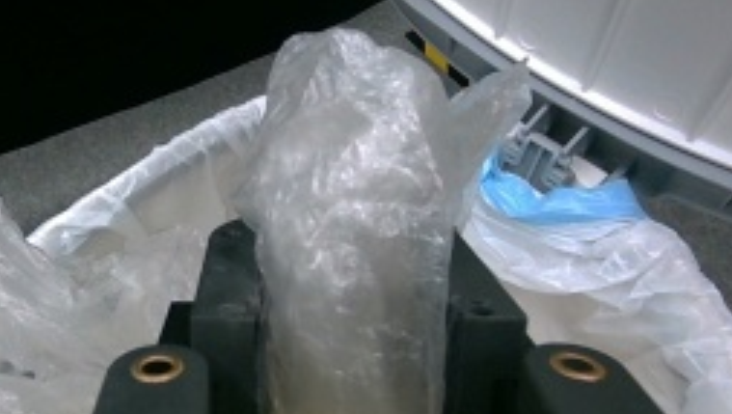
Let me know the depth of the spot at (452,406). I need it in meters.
around 0.078 m
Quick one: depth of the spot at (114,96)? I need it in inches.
around 39.3 in
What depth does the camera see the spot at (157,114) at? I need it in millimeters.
around 1106 mm
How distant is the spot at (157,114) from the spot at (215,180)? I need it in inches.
around 37.4 in
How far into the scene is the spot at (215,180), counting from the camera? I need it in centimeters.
around 22.6 cm
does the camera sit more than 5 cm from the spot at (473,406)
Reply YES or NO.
YES
